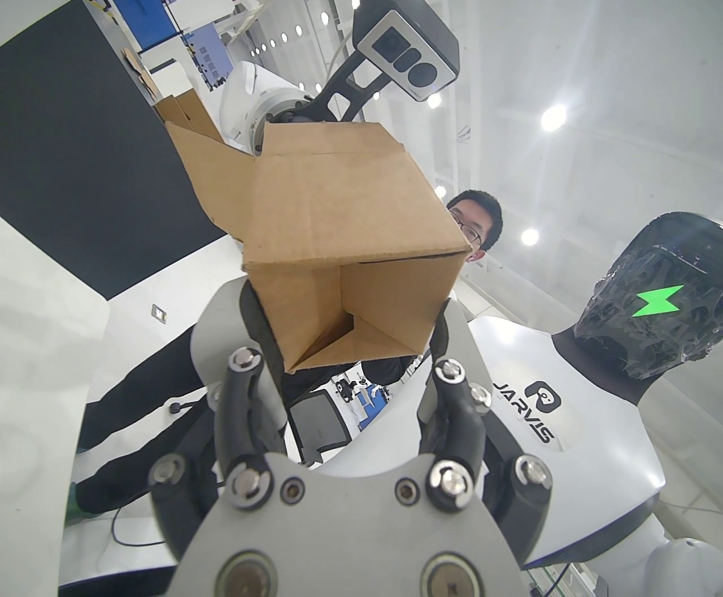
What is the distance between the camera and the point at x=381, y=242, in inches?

About 3.7 in

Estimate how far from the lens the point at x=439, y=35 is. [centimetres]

About 14.7 cm

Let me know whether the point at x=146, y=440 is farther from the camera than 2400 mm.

No

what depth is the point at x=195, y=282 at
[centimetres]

About 254.5 cm

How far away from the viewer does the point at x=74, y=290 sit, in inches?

About 17.9 in

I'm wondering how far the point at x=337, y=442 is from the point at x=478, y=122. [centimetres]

About 409.9 cm

